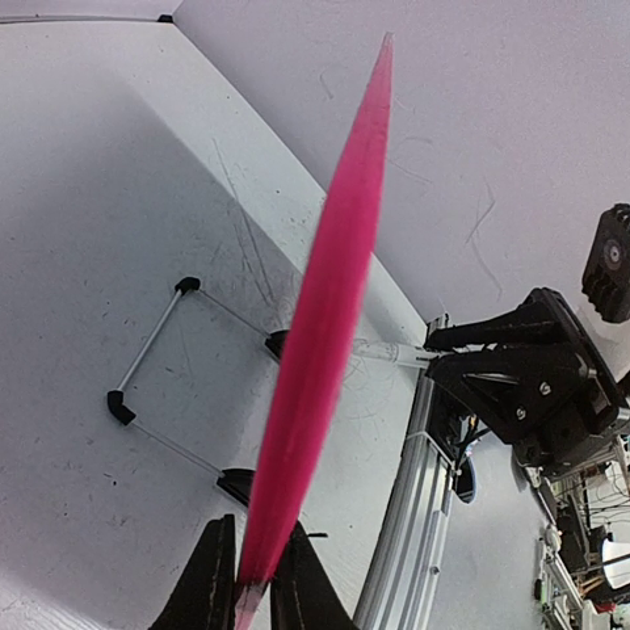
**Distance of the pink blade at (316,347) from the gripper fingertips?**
71 mm

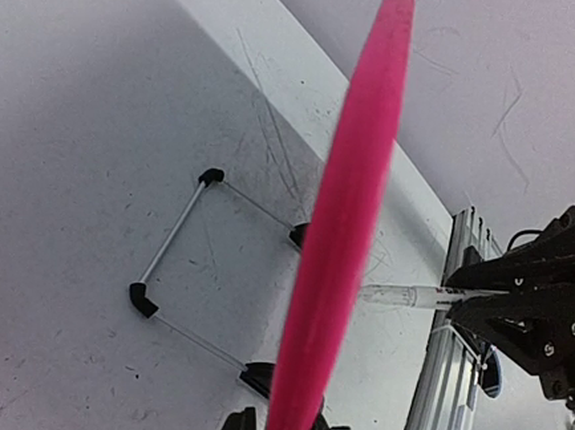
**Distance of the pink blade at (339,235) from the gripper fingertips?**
72 mm

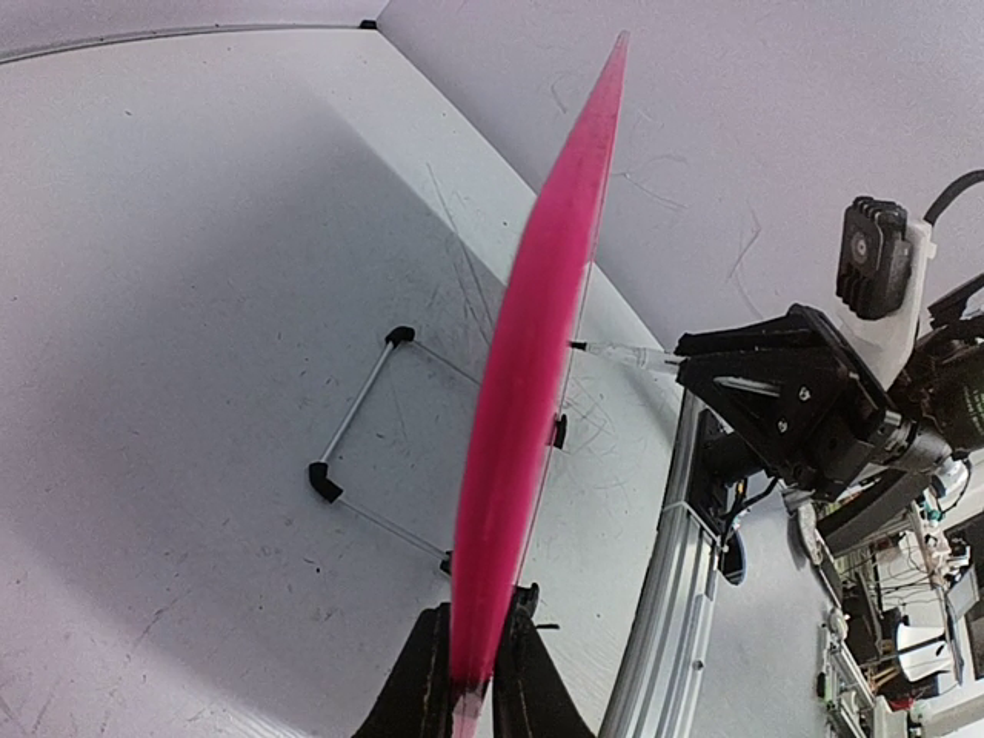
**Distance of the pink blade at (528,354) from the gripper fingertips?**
75 mm

